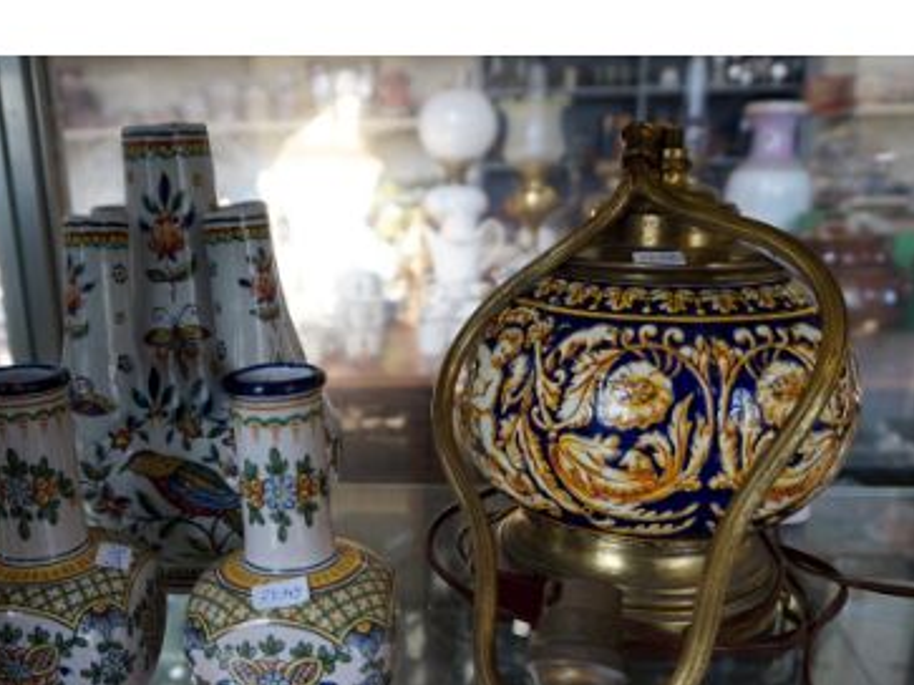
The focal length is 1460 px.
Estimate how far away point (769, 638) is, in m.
0.674
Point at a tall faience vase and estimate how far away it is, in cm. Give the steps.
Position in the image: (177, 356)
Edges: (162, 129), (187, 583)
Size in the image = √((187 - 162)² + (583 - 129)²) = 455 px
Real size ≈ 22.0 cm
Depth = focal length × real size / size in the image = 1460 × 22.0 / 455 = 70.6 cm
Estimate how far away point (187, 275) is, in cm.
70.6
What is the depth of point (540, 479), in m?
0.647
